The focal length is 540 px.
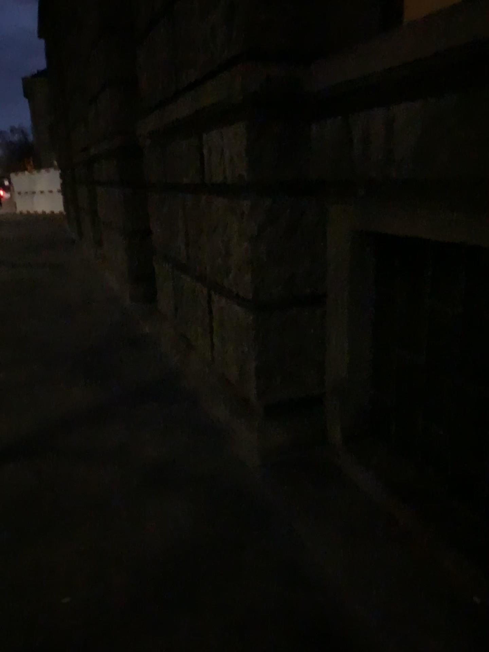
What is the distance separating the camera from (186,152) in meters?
3.19

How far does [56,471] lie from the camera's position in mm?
2625

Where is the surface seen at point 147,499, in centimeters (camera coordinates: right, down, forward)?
(-42, 78, 236)

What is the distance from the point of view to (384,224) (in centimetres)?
205

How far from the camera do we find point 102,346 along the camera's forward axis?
14.7 feet

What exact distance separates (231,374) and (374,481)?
98 cm

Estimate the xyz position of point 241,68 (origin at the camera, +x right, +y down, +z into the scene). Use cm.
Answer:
(-1, -105, 229)

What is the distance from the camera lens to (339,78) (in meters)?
1.97

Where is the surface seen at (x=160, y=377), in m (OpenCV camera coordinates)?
(-0.57, 0.40, 3.76)

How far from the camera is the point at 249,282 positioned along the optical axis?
2.38 metres

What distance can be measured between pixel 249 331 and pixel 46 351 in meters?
2.56

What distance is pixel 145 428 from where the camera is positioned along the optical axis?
303 cm

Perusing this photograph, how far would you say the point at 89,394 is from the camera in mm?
3516

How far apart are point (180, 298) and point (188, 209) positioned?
2.35ft

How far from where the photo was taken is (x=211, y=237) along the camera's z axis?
9.39 feet
